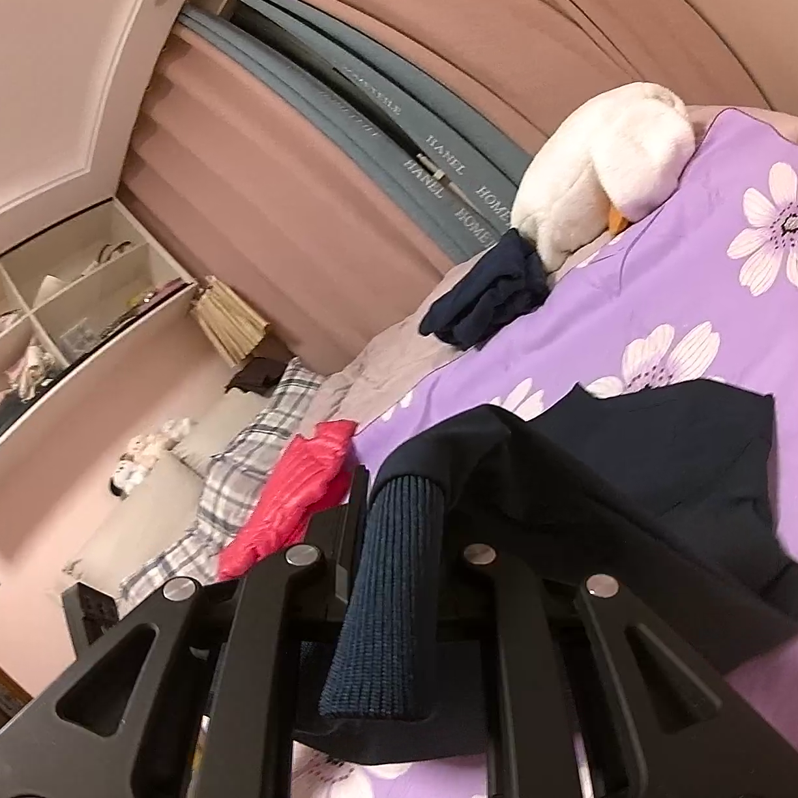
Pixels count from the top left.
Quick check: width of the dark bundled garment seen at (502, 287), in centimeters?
12.9 centimeters

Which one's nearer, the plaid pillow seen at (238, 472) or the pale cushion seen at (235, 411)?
The plaid pillow

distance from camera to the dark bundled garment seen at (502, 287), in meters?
0.709 meters

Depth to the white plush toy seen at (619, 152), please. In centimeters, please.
53.0 centimeters

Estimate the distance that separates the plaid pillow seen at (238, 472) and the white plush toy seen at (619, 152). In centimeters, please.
137.5 centimeters

